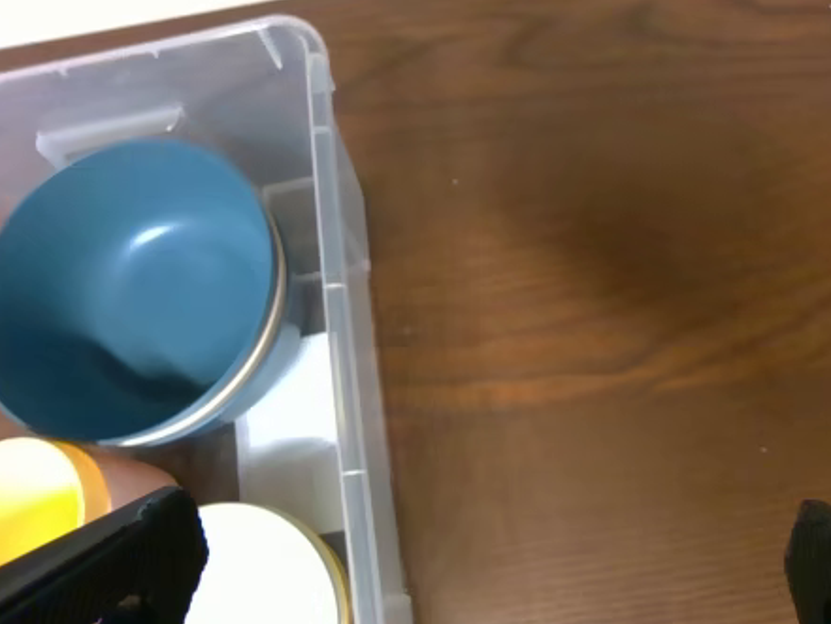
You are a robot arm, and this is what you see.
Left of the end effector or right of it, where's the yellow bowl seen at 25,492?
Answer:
I'm going with left.
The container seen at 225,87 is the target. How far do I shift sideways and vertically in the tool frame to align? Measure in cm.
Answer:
The gripper should go 14.3 centimetres left and 5.0 centimetres up.
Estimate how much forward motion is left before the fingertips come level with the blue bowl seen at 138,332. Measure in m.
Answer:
I'd say 0.267 metres.
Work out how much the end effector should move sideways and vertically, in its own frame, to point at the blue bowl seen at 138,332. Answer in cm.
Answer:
The sideways and vertical offset from the gripper's axis to the blue bowl seen at 138,332 is 21.8 centimetres left and 9.2 centimetres down.
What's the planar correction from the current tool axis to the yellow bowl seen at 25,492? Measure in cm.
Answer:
It's 22.6 centimetres left and 12.7 centimetres down.
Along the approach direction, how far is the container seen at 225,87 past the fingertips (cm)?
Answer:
About 27.9 centimetres along the axis.
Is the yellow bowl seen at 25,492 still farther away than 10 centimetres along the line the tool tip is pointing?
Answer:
yep
